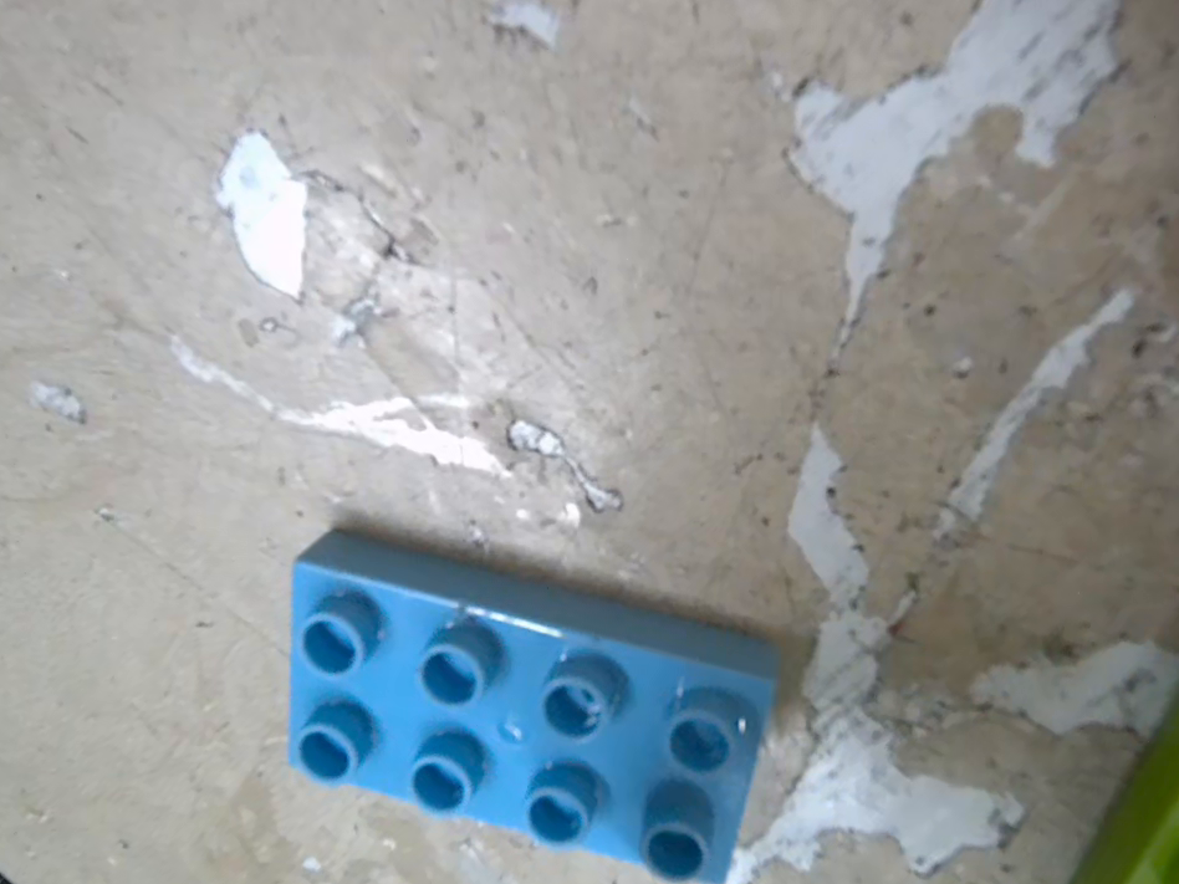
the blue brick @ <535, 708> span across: 3.2 centimetres.
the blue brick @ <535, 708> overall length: 6.0 centimetres.
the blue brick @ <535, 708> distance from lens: 10.9 centimetres.
